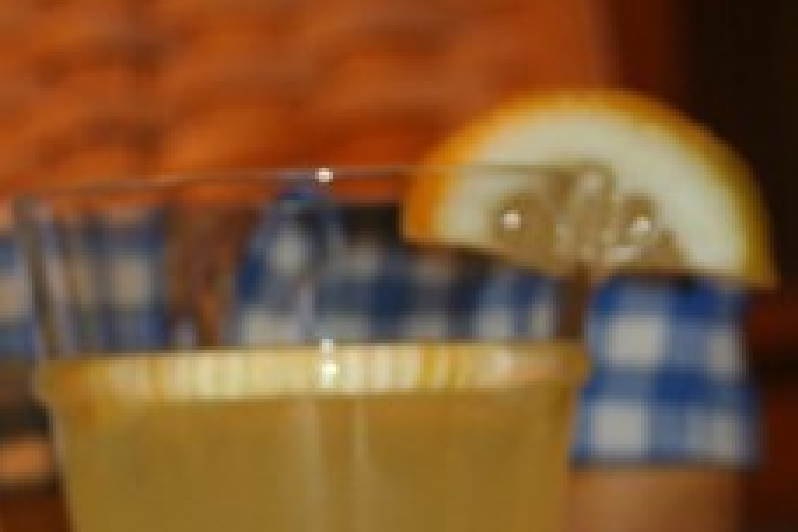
Camera-wise, the surface at (239,404) or the surface at (120,103), which is closer?
A: the surface at (120,103)
B: the surface at (239,404)
-> B
Can you measure the surface at (239,404) to the surface at (684,463)?
A: 92 millimeters
B: 132 millimeters
-> B
Let me know whether the lemon slice on glass rim at (596,190) is farther from the camera than 1000 millimeters.
A: No
B: Yes
-> A
Depth reading at the surface at (372,89)?
A: 1969 millimeters
B: 996 millimeters
C: 504 millimeters
-> B
What is the depth value of the surface at (684,463)?
A: 1467 millimeters
B: 925 millimeters
C: 367 millimeters
D: 583 millimeters
-> B
